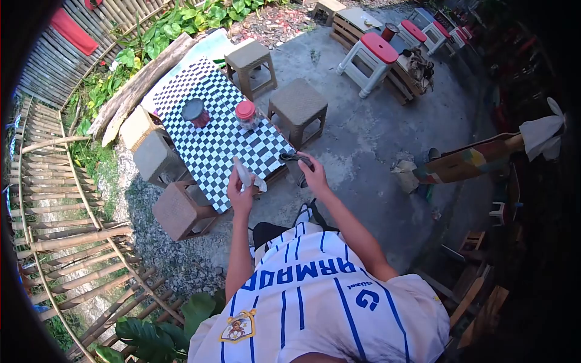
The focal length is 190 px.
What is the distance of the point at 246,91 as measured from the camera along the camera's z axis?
1.296 metres

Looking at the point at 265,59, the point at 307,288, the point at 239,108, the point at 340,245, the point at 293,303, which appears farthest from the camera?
the point at 265,59

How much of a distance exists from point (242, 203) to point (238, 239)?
104 mm

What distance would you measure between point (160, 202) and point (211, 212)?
358 mm

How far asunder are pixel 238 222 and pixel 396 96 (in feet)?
6.578

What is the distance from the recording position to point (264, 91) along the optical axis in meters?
1.588

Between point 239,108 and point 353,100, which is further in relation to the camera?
point 353,100

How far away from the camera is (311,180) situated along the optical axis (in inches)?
21.07

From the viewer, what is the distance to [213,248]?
1.387 metres

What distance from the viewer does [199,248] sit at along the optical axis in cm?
137.2

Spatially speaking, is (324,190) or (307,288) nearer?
(307,288)

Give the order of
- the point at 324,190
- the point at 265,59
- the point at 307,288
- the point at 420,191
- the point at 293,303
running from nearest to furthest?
1. the point at 293,303
2. the point at 307,288
3. the point at 324,190
4. the point at 265,59
5. the point at 420,191

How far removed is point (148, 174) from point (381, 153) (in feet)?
6.334

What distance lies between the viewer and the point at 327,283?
27.3cm

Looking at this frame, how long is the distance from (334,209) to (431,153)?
1511 millimetres

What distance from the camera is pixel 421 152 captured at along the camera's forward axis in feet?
5.478

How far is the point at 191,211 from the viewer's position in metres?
0.965

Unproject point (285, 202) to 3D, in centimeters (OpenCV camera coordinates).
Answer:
(-3.0, 22.1, 151.4)

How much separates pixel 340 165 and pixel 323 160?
0.155 m

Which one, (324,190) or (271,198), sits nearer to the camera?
(324,190)

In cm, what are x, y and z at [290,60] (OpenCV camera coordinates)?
(1.0, -118.9, 165.1)

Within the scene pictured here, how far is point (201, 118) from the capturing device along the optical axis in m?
1.120

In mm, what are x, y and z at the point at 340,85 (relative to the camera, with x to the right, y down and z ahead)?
(514, -905, 1648)
